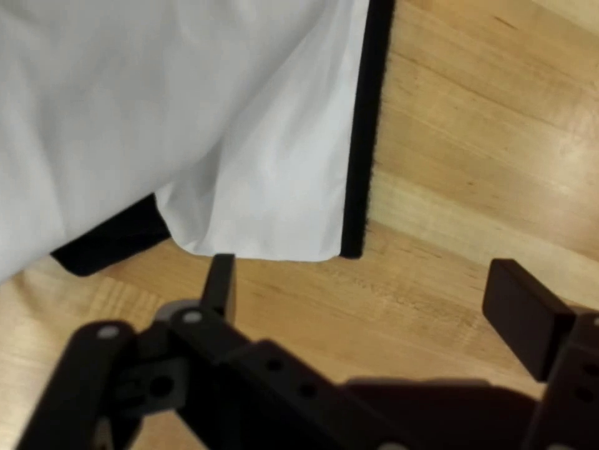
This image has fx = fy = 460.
From the black strip at [365, 125], how far is the spot at [348, 249]? Write numbers in words. -> six centimetres
From the spot at [278, 334], how far is the spot at [286, 199]? Write numbers in words. -> eight centimetres
From the spot at [417, 157], how far is the spot at [546, 116]? Write numbers in words. -> seven centimetres
